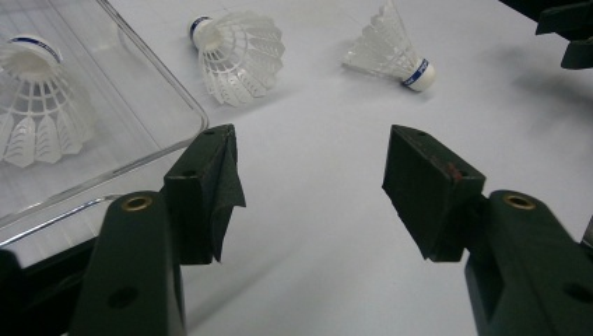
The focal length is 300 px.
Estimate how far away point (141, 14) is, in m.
0.26
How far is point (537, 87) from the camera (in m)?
0.33
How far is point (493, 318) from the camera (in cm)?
6.4
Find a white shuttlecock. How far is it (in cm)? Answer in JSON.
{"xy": [382, 53], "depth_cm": 24.9}
